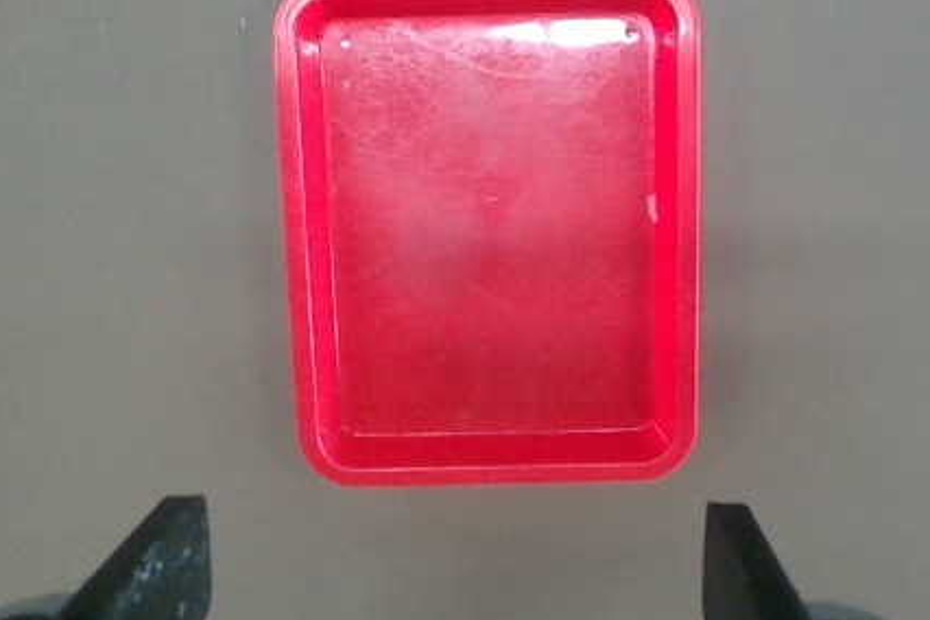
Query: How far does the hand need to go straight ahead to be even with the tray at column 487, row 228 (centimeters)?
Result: 40.8
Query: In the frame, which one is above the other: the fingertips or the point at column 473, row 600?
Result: the fingertips
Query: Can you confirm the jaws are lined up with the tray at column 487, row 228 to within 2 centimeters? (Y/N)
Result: Y
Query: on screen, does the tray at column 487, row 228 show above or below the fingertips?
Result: above
